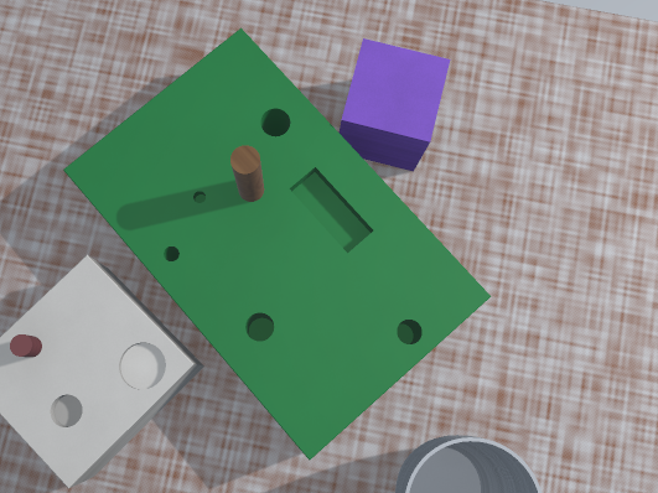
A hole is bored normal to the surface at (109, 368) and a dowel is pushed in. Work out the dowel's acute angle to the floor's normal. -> 0 degrees
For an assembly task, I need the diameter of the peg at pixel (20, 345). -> 1 cm
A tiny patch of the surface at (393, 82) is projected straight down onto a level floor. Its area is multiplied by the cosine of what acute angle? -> 0 degrees
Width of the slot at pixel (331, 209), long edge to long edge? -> 2 cm
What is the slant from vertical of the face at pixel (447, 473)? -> 90 degrees
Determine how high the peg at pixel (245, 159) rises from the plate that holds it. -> 5 cm
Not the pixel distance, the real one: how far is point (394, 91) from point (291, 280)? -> 12 cm
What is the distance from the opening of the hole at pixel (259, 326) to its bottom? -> 3 cm
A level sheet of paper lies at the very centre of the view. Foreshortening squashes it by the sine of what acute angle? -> 78 degrees
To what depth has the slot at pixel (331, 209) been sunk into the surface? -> 1 cm
